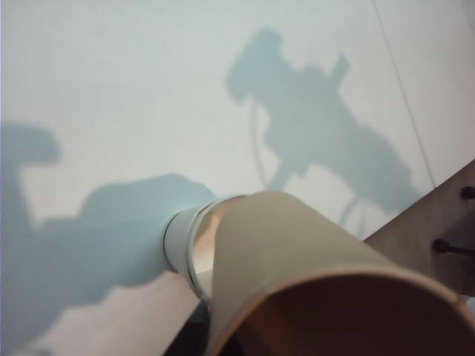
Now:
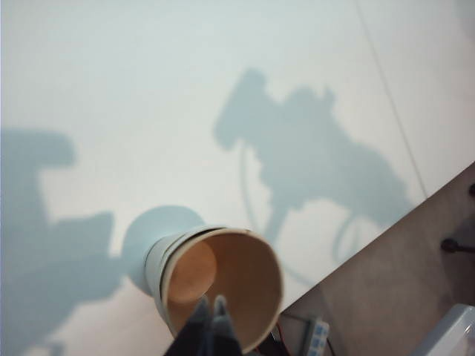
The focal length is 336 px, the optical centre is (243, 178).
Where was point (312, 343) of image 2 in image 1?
hidden
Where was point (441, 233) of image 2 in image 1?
[433, 233]
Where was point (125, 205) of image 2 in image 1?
[139, 173]
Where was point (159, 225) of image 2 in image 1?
[173, 197]
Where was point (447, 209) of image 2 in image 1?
[439, 210]
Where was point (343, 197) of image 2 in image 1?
[351, 181]
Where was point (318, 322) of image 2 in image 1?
hidden
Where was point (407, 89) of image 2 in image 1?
[415, 79]
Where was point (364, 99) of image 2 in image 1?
[374, 85]
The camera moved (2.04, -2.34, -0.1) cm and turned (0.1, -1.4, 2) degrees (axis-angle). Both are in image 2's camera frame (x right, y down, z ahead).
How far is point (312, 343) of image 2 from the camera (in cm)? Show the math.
Same point in image 1: hidden, so can't triangulate
Depth ≈ 111.6 cm
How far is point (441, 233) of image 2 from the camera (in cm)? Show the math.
Same point in image 1: (433, 233)
Lens distortion: small
With the camera's turn undone = (433, 233) rotated by (-0.1, 1.4, -2) degrees = (446, 227)
Disparity in y = 227 − 233 = -6 px, too small to triangulate
Depth ≈ 150.7 cm
